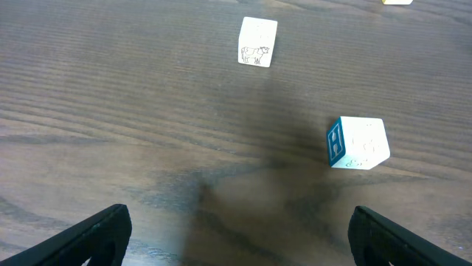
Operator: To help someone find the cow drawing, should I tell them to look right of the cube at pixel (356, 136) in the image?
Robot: No.
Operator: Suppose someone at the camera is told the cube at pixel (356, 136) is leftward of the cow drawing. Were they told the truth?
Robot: No.
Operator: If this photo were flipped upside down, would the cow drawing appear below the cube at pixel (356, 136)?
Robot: Yes.
